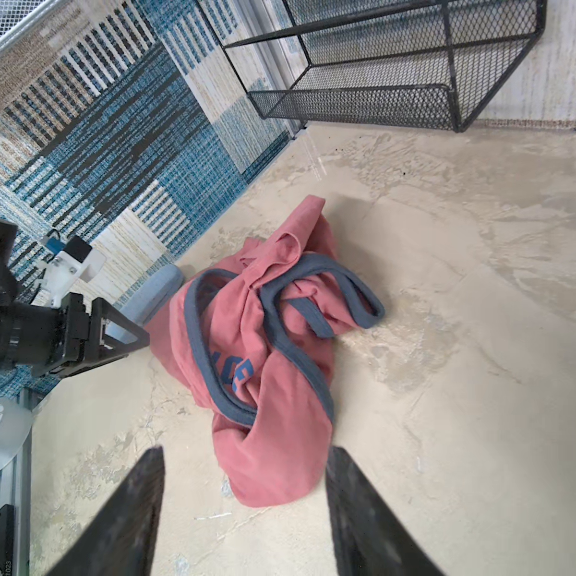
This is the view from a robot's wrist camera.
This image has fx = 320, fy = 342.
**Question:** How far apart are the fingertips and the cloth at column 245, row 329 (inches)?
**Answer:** Something like 8.4 inches.

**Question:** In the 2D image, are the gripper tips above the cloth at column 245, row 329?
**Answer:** No.

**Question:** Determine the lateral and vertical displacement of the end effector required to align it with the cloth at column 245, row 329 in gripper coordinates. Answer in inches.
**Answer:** Move the gripper 0.1 inches to the right and 3.4 inches down.

